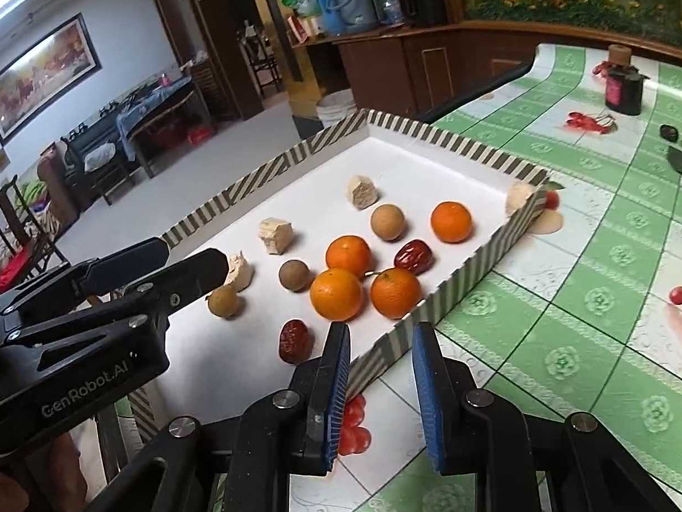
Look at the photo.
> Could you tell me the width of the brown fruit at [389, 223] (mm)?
Close to 27 mm.
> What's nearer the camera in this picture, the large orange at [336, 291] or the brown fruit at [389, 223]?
That would be the large orange.
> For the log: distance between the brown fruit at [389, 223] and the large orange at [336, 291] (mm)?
I'd say 71 mm.
